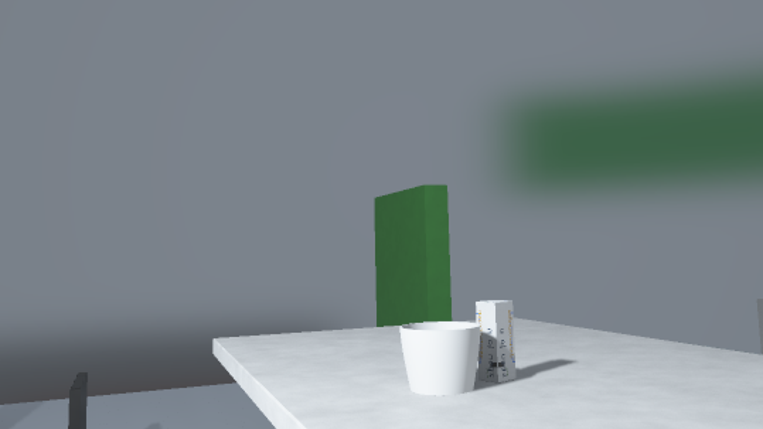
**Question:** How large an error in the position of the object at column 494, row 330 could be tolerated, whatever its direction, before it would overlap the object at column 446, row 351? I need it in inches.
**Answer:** 0.7

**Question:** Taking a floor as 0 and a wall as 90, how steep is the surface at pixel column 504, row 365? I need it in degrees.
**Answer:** 90

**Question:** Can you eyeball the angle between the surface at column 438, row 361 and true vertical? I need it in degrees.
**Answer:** 9

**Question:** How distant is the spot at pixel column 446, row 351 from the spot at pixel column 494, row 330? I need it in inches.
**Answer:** 3.6

